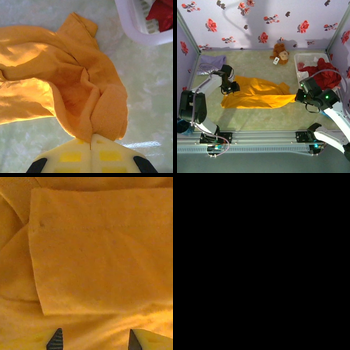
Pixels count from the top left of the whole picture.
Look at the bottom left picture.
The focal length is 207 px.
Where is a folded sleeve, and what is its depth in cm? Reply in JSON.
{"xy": [135, 251], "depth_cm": 12.9}
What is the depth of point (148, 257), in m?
0.13
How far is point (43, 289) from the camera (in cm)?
11.8
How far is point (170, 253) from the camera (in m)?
0.13
